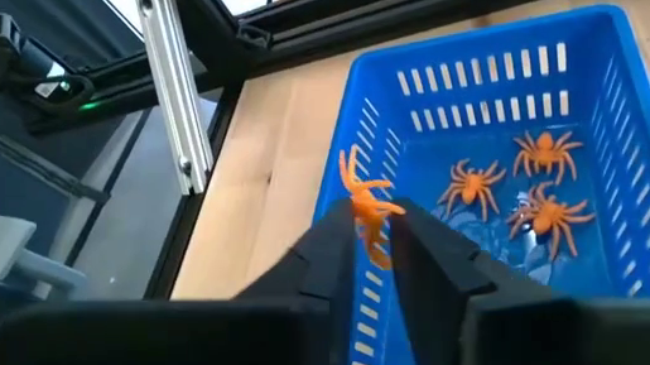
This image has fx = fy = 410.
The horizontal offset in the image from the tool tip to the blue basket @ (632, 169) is 0.088 m to the right.
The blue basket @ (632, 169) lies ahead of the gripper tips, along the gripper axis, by 0.028 m.
